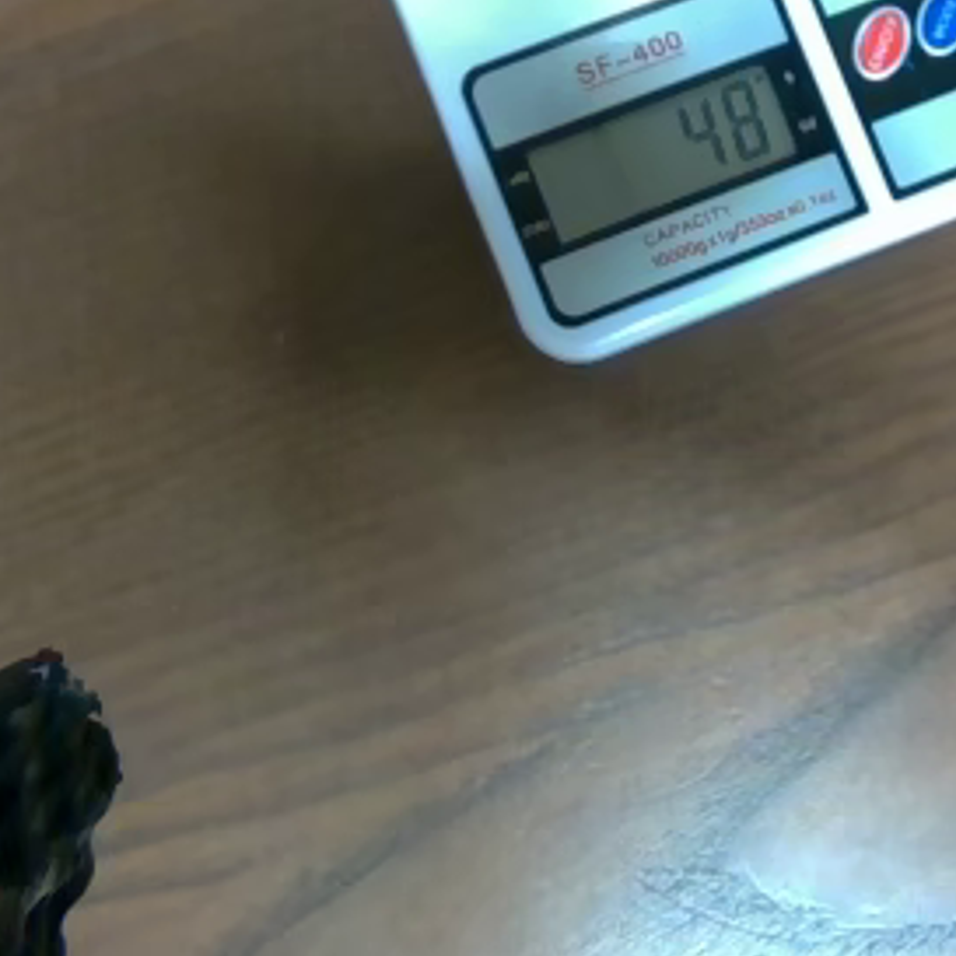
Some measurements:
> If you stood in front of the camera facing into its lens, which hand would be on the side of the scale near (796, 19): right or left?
left
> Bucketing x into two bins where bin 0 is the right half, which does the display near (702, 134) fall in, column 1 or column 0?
column 0
